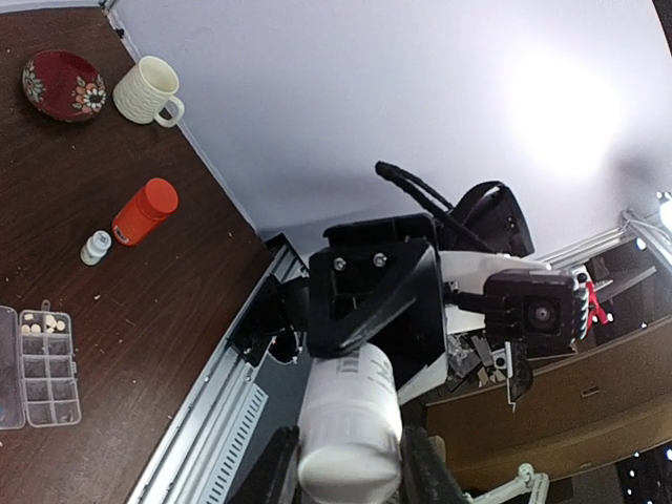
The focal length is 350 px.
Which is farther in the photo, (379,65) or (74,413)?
(379,65)

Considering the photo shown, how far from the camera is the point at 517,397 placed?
63.3cm

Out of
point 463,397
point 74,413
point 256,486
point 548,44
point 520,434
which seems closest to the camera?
point 256,486

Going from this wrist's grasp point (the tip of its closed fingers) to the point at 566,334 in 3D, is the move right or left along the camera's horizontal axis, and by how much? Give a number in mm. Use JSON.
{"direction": "right", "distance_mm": 104}

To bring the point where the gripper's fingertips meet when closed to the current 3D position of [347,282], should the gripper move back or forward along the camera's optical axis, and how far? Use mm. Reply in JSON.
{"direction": "forward", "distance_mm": 88}

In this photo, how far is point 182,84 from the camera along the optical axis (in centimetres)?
63.4

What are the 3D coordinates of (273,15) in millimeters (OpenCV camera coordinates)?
(-134, -458, 538)

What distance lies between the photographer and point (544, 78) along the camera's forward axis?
0.51 m

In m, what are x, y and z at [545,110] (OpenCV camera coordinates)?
(0.364, -0.276, 0.534)

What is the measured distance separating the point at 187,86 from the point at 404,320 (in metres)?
0.70

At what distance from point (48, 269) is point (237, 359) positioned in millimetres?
328

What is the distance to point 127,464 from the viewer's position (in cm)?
32.1

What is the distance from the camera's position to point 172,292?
0.49m

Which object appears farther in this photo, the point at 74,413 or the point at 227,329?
the point at 227,329

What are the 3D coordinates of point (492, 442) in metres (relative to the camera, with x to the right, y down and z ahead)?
(1.149, 1.406, 2.358)

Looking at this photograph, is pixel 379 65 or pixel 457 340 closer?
pixel 379 65

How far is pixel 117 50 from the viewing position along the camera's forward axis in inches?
20.41

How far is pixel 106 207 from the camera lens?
43.2 centimetres

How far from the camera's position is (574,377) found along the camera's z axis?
2.35 metres

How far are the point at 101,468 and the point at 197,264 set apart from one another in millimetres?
355

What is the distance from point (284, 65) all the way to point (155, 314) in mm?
489

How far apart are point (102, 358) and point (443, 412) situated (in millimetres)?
3074

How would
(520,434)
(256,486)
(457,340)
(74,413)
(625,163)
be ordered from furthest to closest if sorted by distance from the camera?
(520,434)
(457,340)
(625,163)
(74,413)
(256,486)

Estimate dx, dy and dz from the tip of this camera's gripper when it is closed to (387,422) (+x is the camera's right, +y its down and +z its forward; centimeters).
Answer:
(1.1, -0.7, 0.0)

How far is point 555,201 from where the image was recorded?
2.027ft

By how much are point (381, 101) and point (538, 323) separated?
21.51 inches

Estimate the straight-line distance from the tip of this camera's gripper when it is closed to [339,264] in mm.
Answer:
103
